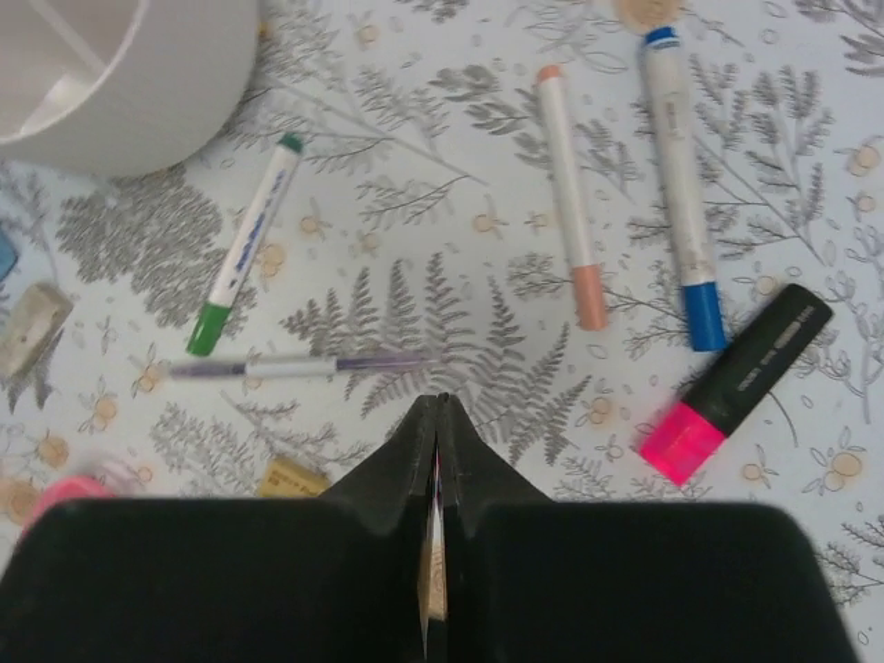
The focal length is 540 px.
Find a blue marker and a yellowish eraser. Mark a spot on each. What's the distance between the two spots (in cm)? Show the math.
Blue marker: at (665, 68), depth ~ 23.3 cm
Yellowish eraser: at (286, 479), depth ~ 27.8 cm
Offset across the image ~ 25.9 cm
Depth offset = 27.8 - 23.3 = 4.5 cm
Total distance = sqrt(offset across the image**2 + depth offset**2) = sqrt(25.9**2 + 4.5**2) = 26.3 cm
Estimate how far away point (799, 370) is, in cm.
25.2
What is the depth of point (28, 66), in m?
0.284
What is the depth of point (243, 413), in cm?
29.0
